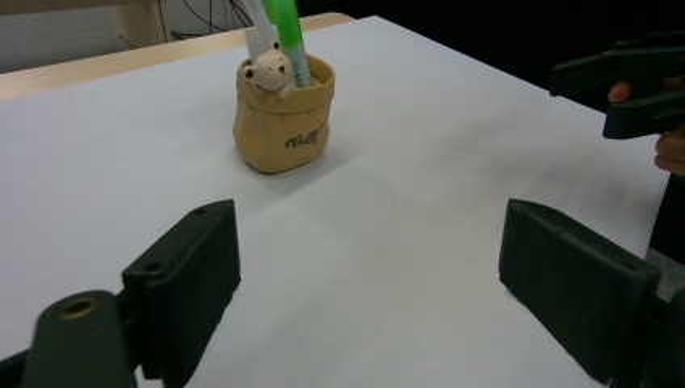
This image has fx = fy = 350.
As the crow flies, the tan pen pot @ [283, 113] to point [396, 78] is 0.267 m.
The camera depth at point [580, 328] is 0.062 m.
Measured from the camera, the tan pen pot @ [283, 113] is 0.261 m away.
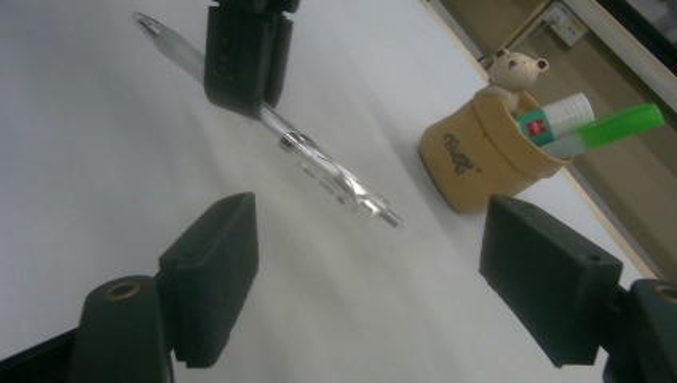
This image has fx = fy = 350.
As the crow flies, the tan pen cup @ [479, 163] to the green marker @ [610, 126] is 0.078 m.
The camera depth at the green marker @ [610, 126] is 0.211 m.
Measured from the camera, the white tube @ [554, 115] is 0.235 m away.
